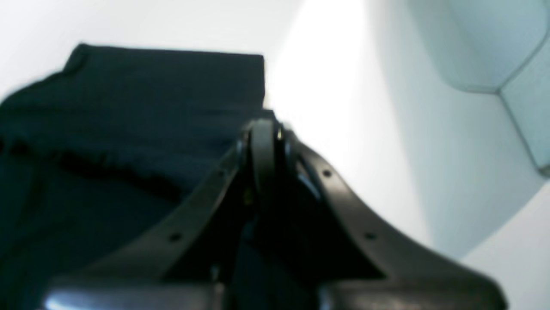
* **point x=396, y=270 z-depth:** 46 mm
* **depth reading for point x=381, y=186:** 212 mm
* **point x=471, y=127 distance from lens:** 256 mm
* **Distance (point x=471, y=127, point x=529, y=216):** 99 mm
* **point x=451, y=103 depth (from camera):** 267 mm
